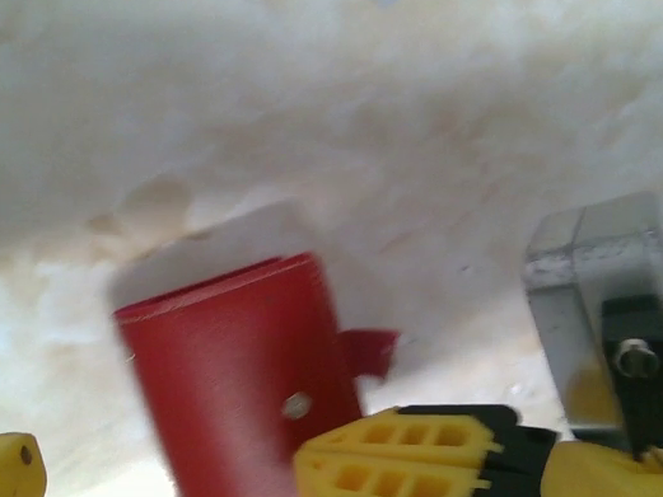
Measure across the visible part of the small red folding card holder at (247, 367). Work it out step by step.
Real span ≈ 9.1 cm
Edges: (163, 444), (390, 360)
Span in the image = √((390 - 163)² + (444 - 360)²) = 242 px
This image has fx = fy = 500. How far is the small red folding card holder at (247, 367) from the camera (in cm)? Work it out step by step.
Distance from the camera = focal length × real span / span in the image = 500 × 9.1 / 242 = 18.8 cm
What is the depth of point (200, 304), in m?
0.178
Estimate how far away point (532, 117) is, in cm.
26.5
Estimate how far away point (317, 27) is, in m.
0.211
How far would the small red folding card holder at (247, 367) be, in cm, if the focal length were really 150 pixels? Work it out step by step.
Distance from the camera = focal length × real span / span in the image = 150 × 9.1 / 242 = 5.6 cm
